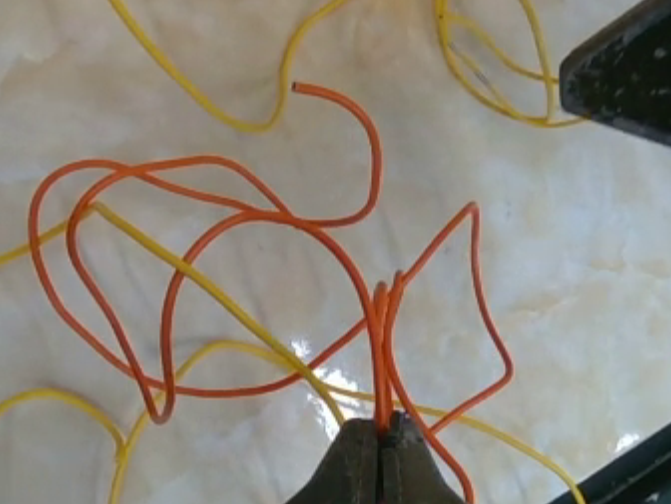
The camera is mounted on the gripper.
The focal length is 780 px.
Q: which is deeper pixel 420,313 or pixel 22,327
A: Pixel 420,313.
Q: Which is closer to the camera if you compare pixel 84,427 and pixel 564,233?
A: Pixel 84,427.
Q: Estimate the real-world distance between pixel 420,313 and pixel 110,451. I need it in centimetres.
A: ~10.3 centimeters.
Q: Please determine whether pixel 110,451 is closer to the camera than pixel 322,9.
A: Yes.
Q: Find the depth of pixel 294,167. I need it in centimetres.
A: ~24.0 centimeters.
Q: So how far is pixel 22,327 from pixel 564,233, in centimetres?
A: ~18.1 centimeters.
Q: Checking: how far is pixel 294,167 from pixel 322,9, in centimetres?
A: ~5.1 centimeters.
